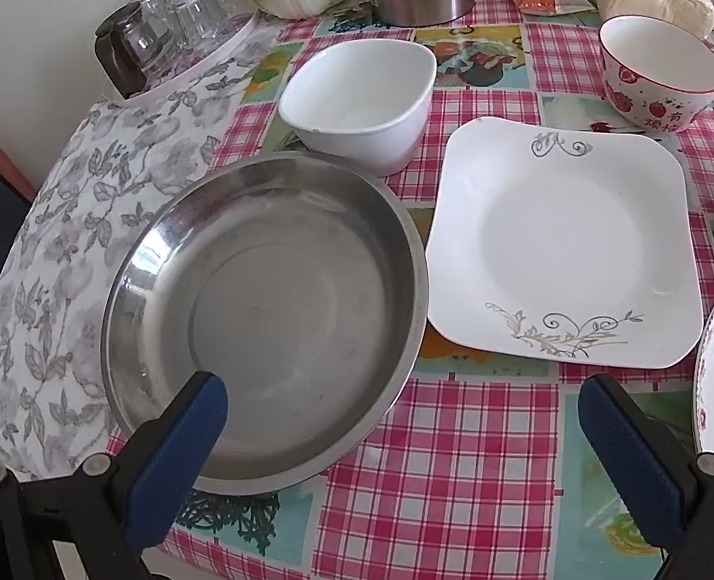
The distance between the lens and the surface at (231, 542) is 209 mm.
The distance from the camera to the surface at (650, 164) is 222 mm.
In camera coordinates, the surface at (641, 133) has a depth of 265 mm.
